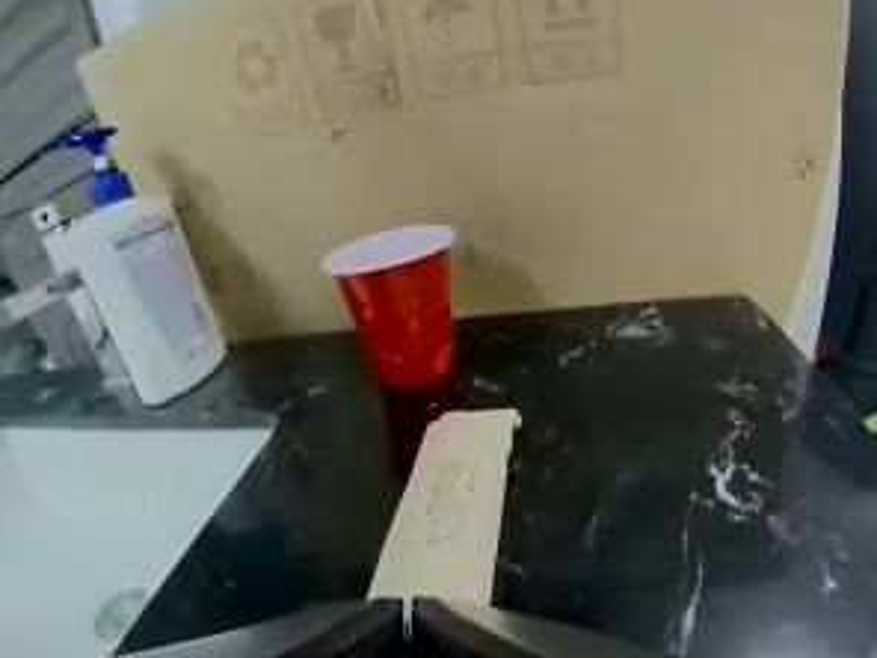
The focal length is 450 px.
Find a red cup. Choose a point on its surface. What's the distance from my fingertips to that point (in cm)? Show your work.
Where the fingertips would meet: pixel (398, 582), depth ≈ 10.7 cm
Red cup: pixel (398, 277), depth ≈ 22.2 cm
Forward = object depth − fingertip depth = 22.2 − 10.7 = 11.5 cm
Right of the fingertips ≈ -0.7 cm
Down from the fingertips ≈ -10.1 cm
Total distance = √(forward² + right² + down²) = √(11.5² + (-0.7)² + (-10.1)²) = 15.3 cm
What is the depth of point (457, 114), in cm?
23.4
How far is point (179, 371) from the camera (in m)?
0.321
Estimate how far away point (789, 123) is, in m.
0.192
